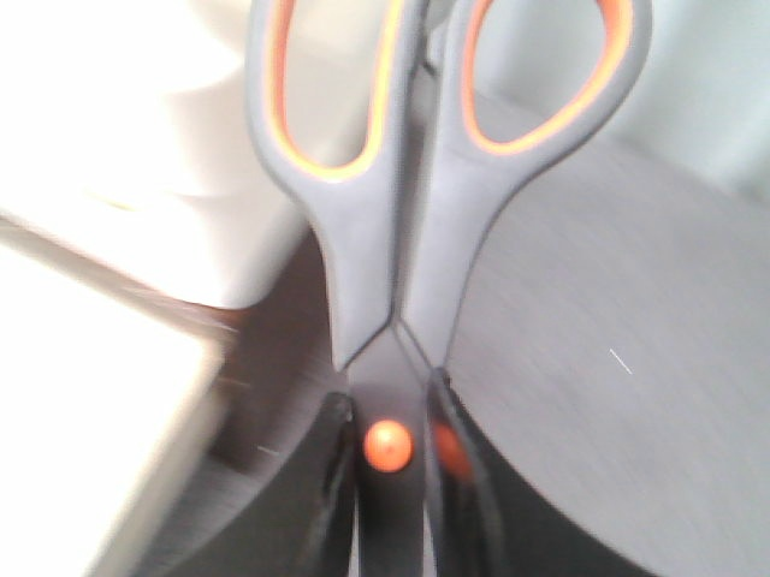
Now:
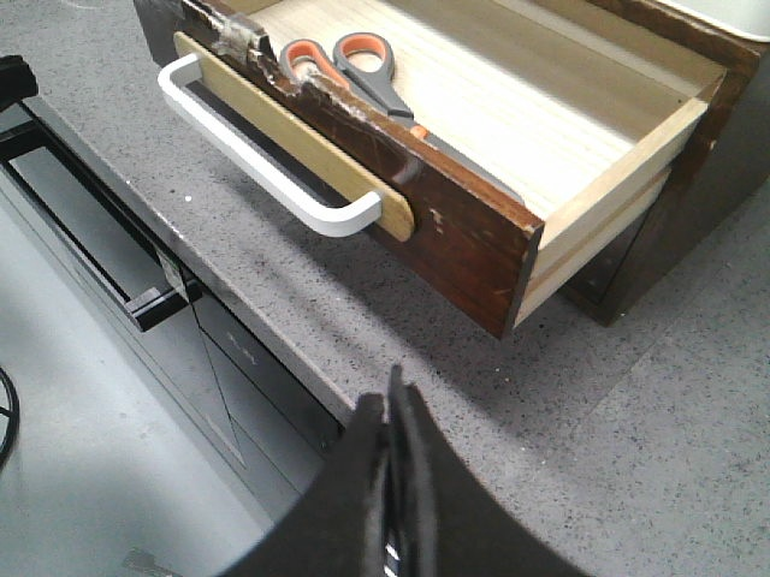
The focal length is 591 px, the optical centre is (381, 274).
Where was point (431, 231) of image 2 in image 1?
out of view
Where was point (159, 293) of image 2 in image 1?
out of view
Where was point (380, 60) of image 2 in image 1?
out of view
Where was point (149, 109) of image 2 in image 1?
out of view
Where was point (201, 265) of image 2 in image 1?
out of view
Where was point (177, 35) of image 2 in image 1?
out of view
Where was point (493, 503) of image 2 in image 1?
on the gripper
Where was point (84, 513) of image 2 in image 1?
out of view
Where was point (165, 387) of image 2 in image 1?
out of view
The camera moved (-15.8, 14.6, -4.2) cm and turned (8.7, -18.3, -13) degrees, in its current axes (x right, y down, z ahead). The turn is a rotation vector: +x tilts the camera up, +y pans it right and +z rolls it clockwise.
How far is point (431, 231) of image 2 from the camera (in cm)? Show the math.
In image 1: out of view, so can't triangulate
Estimated depth ≈ 26.7 cm
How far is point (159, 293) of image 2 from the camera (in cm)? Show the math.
In image 1: out of view, so can't triangulate
Estimated depth ≈ 69.7 cm
